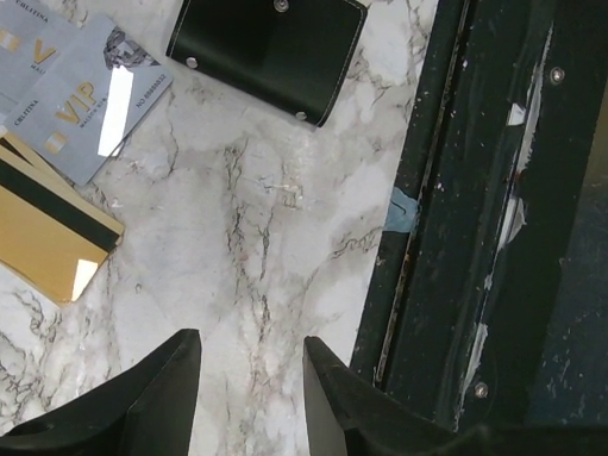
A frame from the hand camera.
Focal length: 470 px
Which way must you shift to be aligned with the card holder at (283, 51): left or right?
right
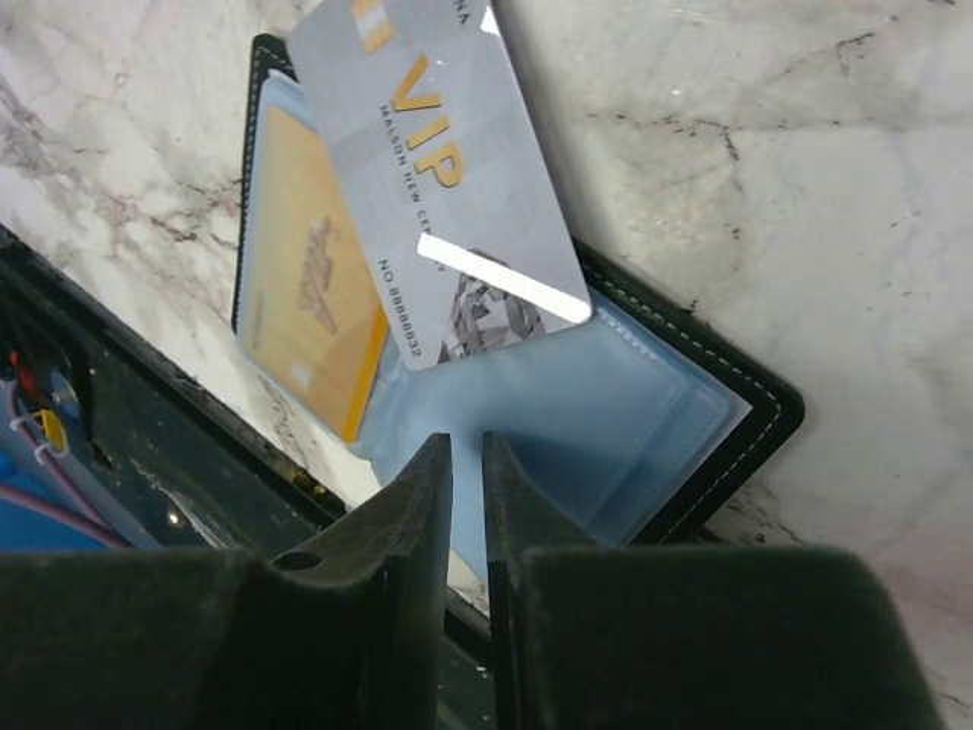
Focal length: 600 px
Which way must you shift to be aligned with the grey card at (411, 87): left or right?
left
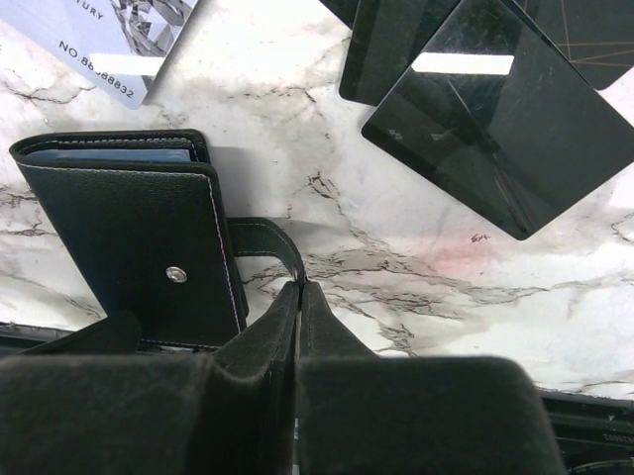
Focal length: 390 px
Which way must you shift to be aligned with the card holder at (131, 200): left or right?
left
